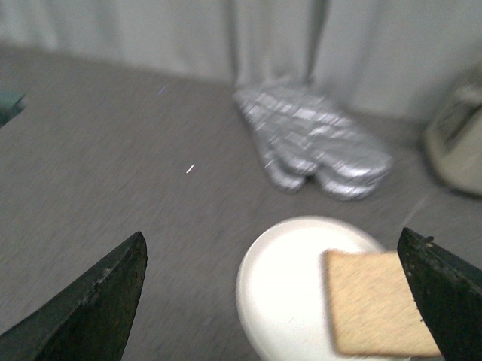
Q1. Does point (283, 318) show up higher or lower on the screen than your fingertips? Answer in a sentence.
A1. In the photo, point (283, 318) appears lower than the fingertips.

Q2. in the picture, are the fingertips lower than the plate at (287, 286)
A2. No.

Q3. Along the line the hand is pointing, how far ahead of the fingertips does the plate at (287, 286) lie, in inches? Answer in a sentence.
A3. To be level with the plate at (287, 286), the gripper must still advance 6.3 inches.

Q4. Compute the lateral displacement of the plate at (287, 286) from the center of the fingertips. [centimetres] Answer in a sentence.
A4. The off-center distance of the plate at (287, 286) from the gripper centerline is 4.3 centimetres to the right.

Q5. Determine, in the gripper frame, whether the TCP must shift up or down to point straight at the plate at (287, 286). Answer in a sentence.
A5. To aim directly at the plate at (287, 286), the end effector must shift, in its own frame, down.

